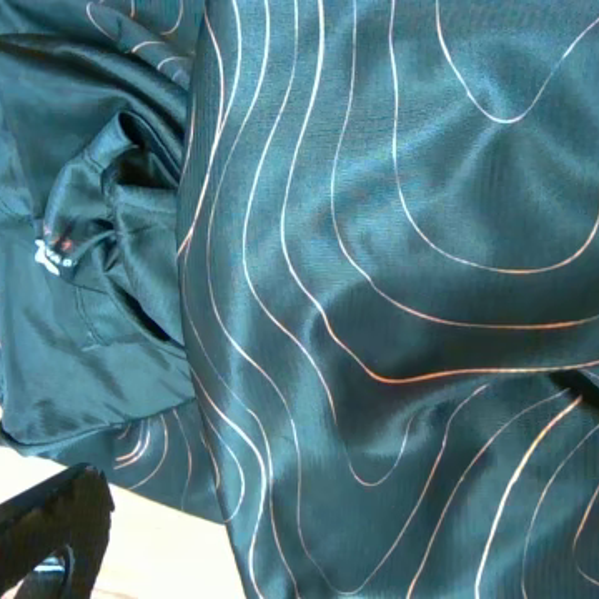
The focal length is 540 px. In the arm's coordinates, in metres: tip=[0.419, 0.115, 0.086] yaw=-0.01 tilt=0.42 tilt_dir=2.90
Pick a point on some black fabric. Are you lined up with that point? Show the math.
Black fabric: pixel (410, 207)
Spot straight below the gripper: (452, 355)
Error right in the image ≈ -0.012 m
Error up in the image ≈ 0.041 m
Image right, in the arm's axes = (cos(yaw), sin(yaw)) = (cos(-0.01), sin(-0.01)) = (1.000, -0.010)
Image up, in the arm's axes = (-sin(yaw), cos(yaw)) = (0.010, 1.000)
Move = error right × image right + error up × image up = -0.012 × (1.000, -0.010) + 0.041 × (0.010, 1.000) = (-0.012, 0.041) m
New position = tip + move = (0.419, 0.115) + (-0.012, 0.041) = (0.407, 0.156) m
Length of the move = √((-0.012)² + 0.041²) = 0.043 m
Lined up (within 0.02 m)? 0.043 ≥ 0.02, so no
